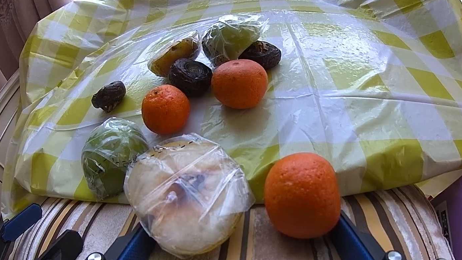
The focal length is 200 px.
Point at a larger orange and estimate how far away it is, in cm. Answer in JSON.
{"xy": [240, 84], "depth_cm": 13.2}
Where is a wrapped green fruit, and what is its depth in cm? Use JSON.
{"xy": [113, 162], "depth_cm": 11.5}
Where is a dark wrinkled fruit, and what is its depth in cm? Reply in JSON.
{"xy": [109, 100], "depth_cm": 17.2}
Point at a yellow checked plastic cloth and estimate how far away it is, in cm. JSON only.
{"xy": [378, 79], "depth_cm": 15.8}
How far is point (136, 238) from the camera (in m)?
0.081
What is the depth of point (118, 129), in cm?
12.6
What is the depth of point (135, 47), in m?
0.285
